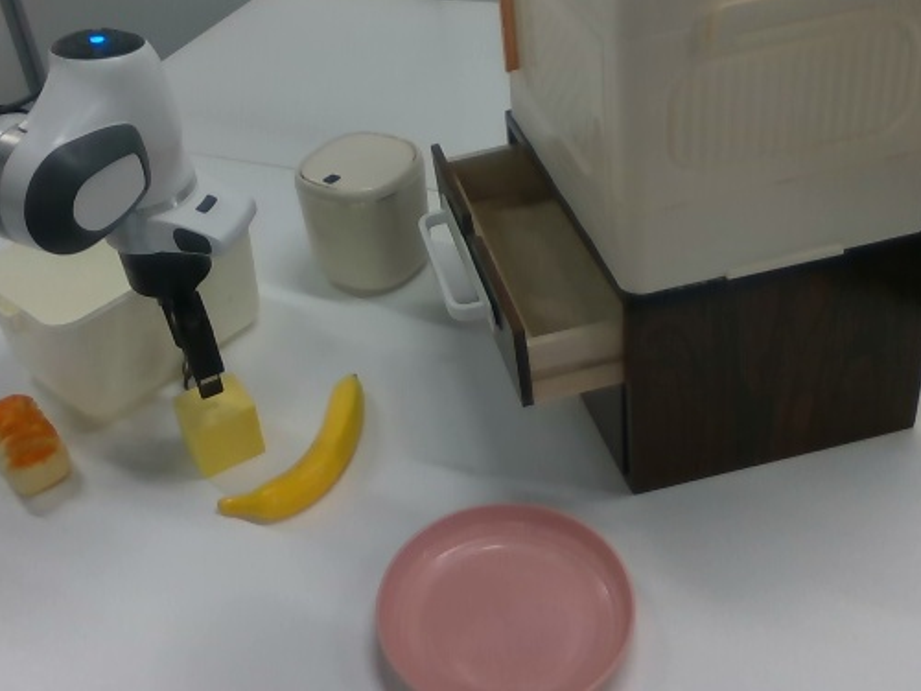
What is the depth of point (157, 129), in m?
0.865
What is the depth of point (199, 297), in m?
0.997
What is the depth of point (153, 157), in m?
0.873
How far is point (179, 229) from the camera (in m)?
0.899
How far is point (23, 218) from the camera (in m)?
0.791
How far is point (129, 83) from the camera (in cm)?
83.3
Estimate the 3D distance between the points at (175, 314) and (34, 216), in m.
0.208
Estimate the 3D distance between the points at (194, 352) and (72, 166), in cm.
23.0
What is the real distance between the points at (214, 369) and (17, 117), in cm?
27.9
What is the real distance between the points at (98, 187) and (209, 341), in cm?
20.4
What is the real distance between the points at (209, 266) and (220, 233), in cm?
9.1
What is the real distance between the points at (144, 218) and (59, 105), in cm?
12.6
